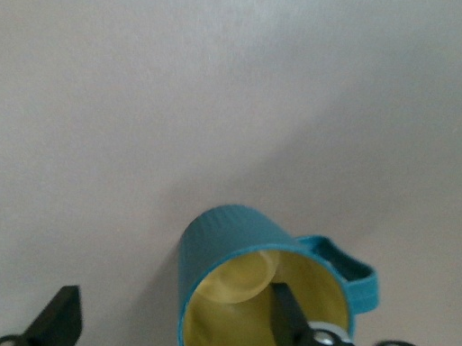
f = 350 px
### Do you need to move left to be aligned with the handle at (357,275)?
No

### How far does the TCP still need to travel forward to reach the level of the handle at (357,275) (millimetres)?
The handle at (357,275): 18 mm.

